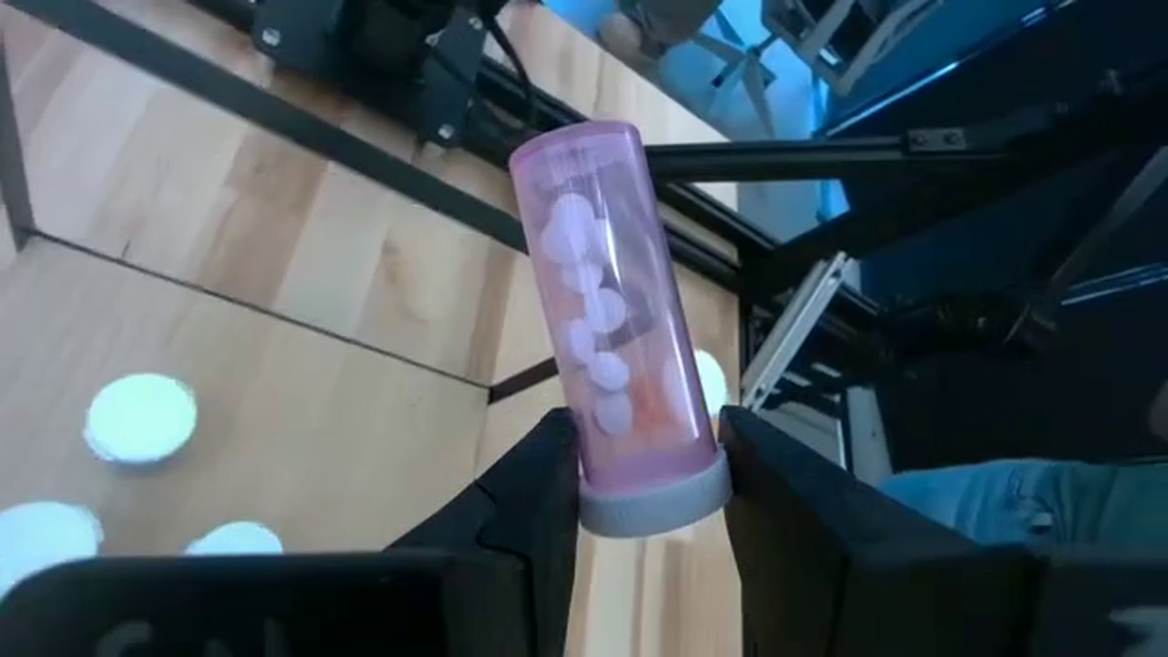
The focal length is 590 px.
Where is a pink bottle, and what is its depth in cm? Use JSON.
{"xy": [654, 486], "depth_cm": 9.0}
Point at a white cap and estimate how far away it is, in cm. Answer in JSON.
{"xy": [626, 513], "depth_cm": 9.0}
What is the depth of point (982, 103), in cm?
209.5
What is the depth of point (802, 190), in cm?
240.6
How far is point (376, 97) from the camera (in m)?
0.36
